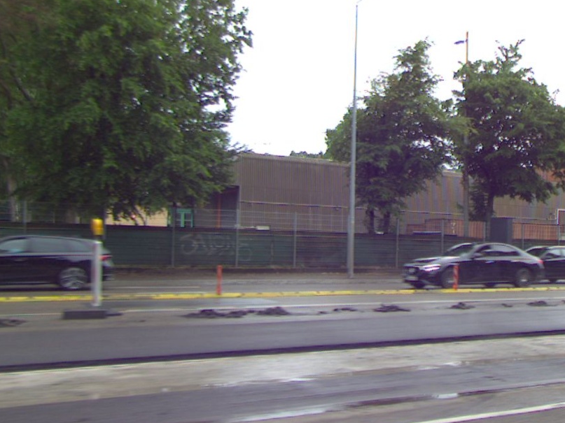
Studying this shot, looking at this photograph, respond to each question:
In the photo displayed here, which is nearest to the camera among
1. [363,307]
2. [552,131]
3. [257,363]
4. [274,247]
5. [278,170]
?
[257,363]

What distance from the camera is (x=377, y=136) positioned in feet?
98.8

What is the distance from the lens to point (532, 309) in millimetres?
12569

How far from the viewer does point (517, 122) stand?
30.0 m

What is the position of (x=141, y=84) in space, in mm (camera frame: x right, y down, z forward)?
(-4954, -4353, 25830)

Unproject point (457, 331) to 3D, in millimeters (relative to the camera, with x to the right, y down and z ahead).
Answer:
(2715, 1797, 10391)

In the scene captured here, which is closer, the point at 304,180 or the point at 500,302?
the point at 500,302

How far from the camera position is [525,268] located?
2189 centimetres

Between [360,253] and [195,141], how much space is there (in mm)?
9127

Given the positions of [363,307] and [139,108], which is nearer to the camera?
[363,307]

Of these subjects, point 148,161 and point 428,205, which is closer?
point 148,161

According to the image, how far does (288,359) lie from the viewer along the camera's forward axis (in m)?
8.11

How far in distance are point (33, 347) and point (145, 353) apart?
129cm

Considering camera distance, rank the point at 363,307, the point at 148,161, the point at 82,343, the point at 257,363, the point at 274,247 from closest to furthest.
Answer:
the point at 257,363 < the point at 82,343 < the point at 363,307 < the point at 148,161 < the point at 274,247

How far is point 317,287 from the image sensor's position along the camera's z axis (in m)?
17.9

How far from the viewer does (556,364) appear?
7784 mm

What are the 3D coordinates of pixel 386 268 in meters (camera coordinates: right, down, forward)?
(4.25, 2.26, 27.88)

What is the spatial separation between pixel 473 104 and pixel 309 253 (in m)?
10.9

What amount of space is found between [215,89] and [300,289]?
1228cm

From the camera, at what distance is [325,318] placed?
36.5 feet

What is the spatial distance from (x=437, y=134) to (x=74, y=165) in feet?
49.3

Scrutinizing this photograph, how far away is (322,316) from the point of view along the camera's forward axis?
11355 mm

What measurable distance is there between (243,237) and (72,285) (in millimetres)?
10356
